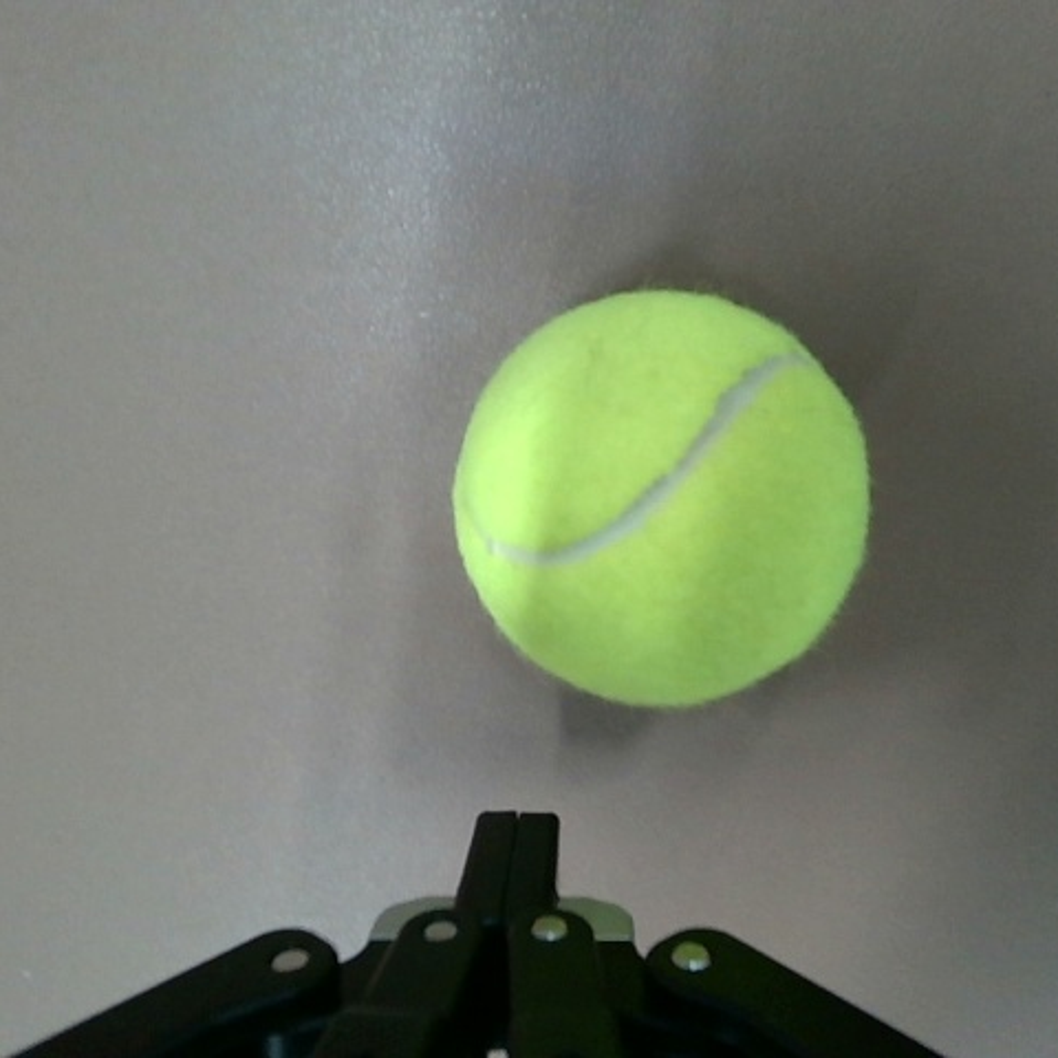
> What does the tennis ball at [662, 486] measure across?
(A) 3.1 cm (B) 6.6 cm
B
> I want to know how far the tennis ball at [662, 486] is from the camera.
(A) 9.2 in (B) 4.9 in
B
